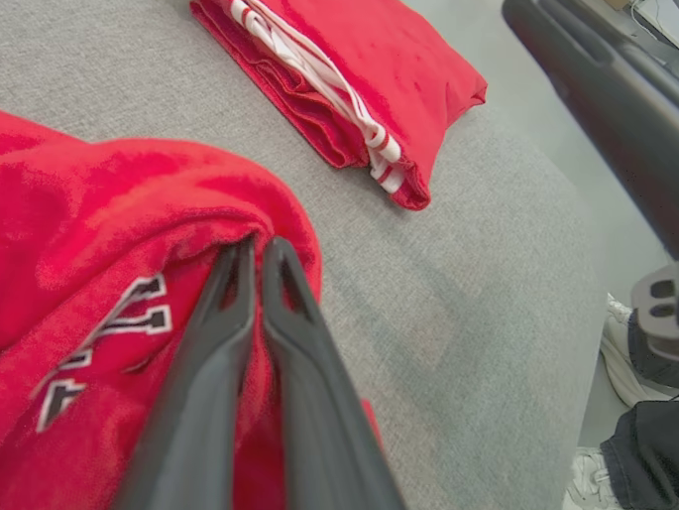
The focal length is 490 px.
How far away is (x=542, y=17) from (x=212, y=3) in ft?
0.621

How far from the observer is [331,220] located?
23.7cm

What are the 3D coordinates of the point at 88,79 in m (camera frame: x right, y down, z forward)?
(-0.110, -0.078, 0.194)

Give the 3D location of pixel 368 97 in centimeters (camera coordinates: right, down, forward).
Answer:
(1.6, -8.9, 27.6)

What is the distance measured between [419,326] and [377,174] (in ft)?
0.265

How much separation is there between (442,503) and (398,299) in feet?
0.282

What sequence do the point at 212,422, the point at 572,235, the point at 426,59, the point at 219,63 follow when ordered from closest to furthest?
the point at 212,422, the point at 219,63, the point at 426,59, the point at 572,235

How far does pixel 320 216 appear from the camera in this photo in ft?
0.765

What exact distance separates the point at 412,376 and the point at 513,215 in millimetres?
180

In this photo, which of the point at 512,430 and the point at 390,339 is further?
the point at 512,430

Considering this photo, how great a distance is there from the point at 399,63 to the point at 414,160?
8.6cm

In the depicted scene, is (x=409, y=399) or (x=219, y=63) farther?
(x=219, y=63)

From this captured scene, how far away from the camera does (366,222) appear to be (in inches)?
9.97

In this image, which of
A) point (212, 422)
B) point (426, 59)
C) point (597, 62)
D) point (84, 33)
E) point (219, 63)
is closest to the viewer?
point (212, 422)

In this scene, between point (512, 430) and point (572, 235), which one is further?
point (572, 235)

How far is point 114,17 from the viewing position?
225 mm

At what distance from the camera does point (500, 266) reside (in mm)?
317

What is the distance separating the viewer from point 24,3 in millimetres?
197

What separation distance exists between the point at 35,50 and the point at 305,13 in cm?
16.1

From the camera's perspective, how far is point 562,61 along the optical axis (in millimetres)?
132

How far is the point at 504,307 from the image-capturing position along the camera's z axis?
0.299m

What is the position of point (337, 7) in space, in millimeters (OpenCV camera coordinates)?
(-1, -162, 312)

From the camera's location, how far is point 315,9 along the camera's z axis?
0.295 meters
